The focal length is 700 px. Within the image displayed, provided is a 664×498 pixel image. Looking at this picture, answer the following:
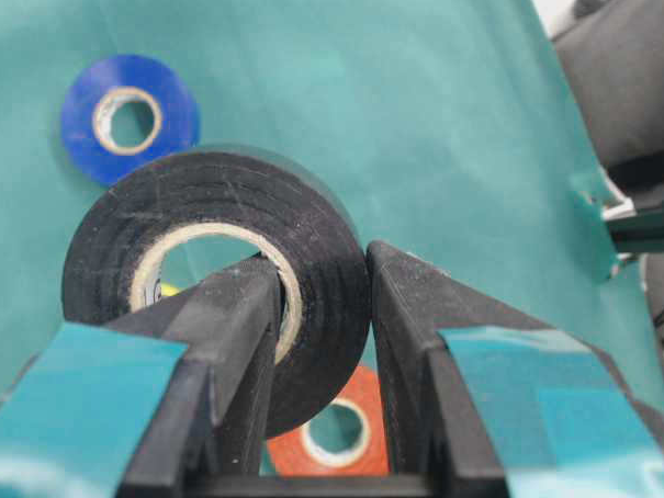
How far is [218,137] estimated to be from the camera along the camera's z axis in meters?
0.410

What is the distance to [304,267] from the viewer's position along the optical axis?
0.528ft

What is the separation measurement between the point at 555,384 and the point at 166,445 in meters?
0.048

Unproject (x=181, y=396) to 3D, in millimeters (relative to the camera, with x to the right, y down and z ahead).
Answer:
(-19, 19, 89)

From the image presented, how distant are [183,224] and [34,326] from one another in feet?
0.949

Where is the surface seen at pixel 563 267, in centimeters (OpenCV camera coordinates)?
(13.3, 1.0, 40.5)

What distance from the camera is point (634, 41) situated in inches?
27.04

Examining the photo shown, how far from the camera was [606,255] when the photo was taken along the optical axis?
0.396 meters

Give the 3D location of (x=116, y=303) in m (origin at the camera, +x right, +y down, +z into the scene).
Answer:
(-0.049, 0.012, 0.159)

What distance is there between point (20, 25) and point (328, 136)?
197mm

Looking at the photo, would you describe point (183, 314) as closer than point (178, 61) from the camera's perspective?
Yes

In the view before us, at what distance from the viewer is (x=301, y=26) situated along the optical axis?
0.413m

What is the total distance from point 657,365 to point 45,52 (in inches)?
15.86

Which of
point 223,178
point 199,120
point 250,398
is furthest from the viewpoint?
point 199,120

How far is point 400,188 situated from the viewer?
1.340 ft

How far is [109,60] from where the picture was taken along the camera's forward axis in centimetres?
39.6

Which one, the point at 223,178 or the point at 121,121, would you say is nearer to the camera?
the point at 223,178

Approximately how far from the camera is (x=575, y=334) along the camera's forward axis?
1.325ft

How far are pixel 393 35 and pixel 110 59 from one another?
0.165m

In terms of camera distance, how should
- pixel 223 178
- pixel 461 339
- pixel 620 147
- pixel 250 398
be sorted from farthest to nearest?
1. pixel 620 147
2. pixel 223 178
3. pixel 250 398
4. pixel 461 339

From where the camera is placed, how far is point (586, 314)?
404 millimetres

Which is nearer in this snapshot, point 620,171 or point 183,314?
point 183,314

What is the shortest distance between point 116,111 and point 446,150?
194 mm
